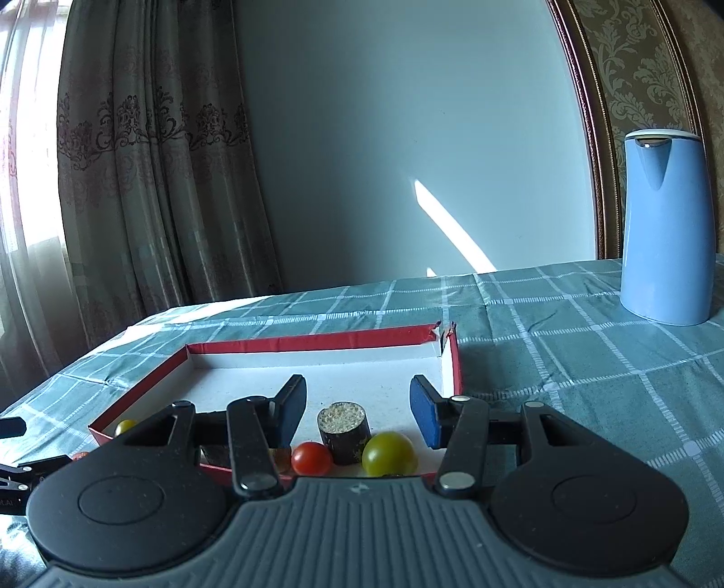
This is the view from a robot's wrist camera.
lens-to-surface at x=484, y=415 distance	3.2 in
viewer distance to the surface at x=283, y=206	52.4 in
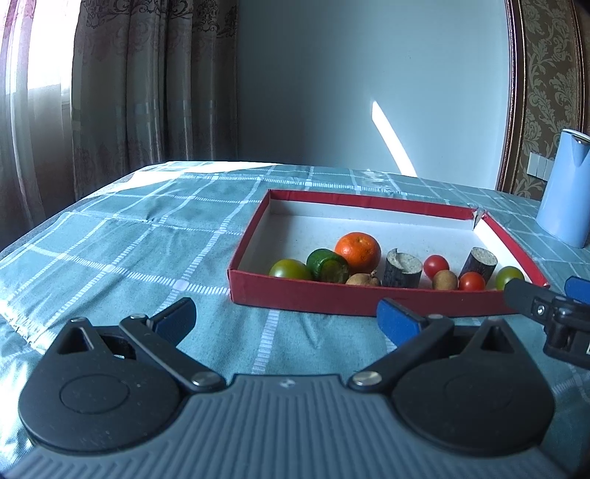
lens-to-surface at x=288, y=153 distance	49.8 in
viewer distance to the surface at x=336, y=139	45.4 in
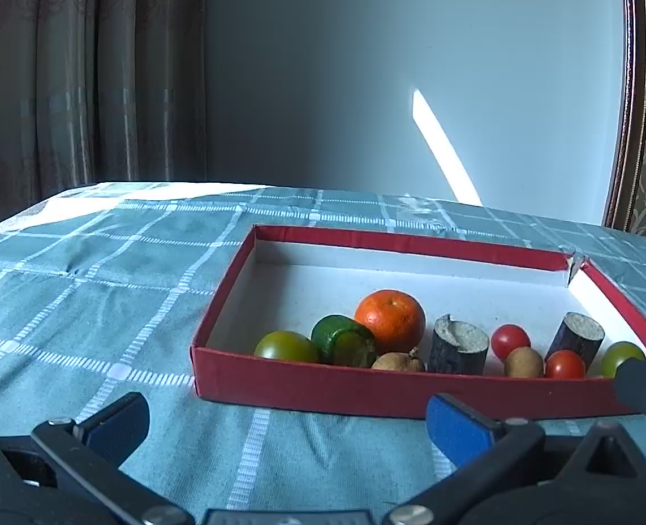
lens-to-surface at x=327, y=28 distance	43.1 in
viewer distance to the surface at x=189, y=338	10.2 in
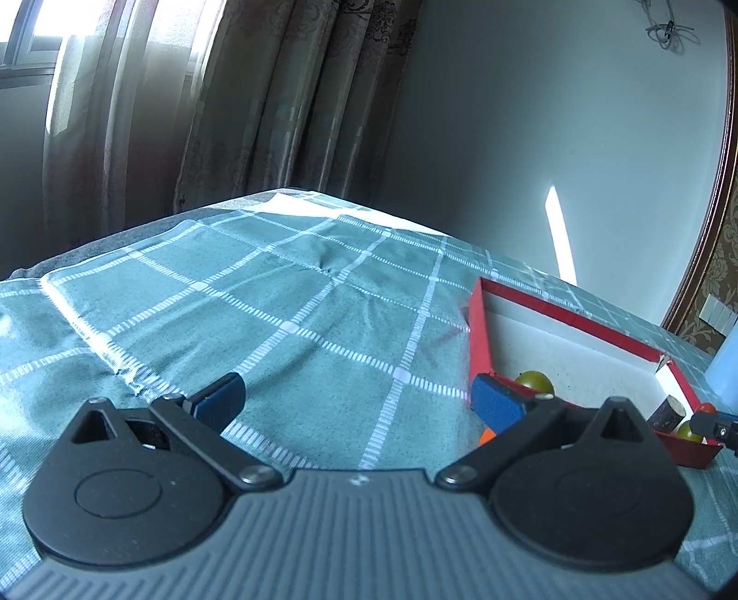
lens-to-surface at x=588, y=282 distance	40.2 in
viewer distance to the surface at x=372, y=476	2.4 in
